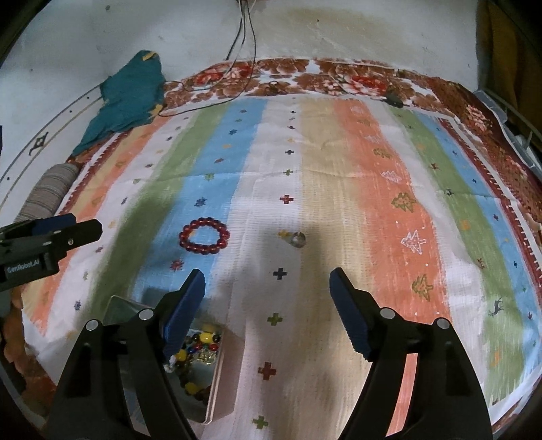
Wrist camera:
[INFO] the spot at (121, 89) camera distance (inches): 26.0
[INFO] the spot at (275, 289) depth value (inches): 8.9
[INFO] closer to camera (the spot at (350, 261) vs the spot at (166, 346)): spot at (166, 346)
